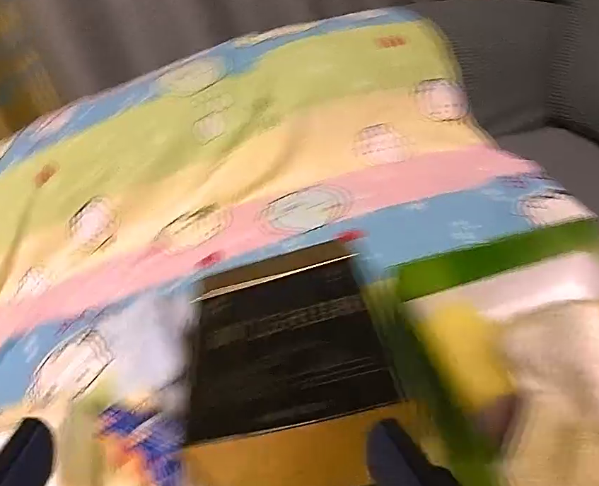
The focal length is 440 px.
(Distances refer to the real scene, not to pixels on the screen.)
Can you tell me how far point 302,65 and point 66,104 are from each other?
633mm

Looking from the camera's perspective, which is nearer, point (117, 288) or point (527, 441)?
point (527, 441)

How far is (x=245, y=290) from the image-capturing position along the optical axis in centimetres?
28.0

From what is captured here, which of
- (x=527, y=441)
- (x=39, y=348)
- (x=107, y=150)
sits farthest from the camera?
(x=107, y=150)

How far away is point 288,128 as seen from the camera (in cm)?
60.1

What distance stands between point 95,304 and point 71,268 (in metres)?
0.144

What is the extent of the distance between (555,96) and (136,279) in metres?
0.764

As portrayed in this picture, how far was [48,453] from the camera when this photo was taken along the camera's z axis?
0.086 metres

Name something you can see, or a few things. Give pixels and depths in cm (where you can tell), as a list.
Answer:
- green box [419,362]
- black box [282,353]: 22.6 cm

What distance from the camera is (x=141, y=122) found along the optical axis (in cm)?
58.6

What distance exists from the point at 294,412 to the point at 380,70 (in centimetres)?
55.1

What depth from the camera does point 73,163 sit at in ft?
1.859

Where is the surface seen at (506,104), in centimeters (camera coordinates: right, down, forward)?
(37.6, -25.4, 68.9)

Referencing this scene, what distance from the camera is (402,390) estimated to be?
192 millimetres

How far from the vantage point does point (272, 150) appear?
0.601 metres

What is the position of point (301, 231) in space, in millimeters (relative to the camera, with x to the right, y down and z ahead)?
(3, -13, 492)

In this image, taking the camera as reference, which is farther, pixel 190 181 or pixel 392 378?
pixel 190 181

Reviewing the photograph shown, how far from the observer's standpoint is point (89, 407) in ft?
1.029
